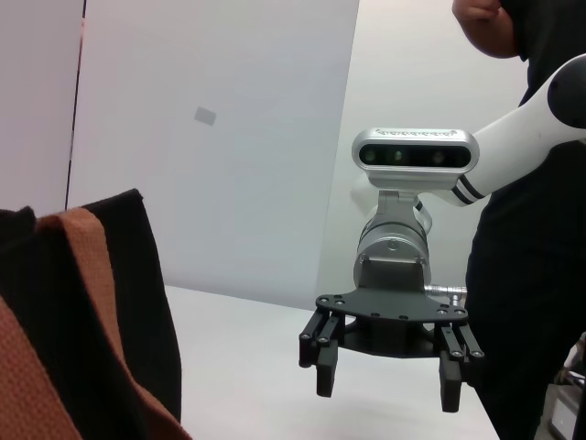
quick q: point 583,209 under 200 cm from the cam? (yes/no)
yes
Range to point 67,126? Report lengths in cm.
84.7 cm
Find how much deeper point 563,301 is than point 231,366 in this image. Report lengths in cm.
29.7 cm
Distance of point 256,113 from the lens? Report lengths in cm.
81.7 cm
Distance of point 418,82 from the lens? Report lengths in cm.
173.7 cm
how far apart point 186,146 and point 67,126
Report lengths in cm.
18.2 cm
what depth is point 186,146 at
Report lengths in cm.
84.0 cm
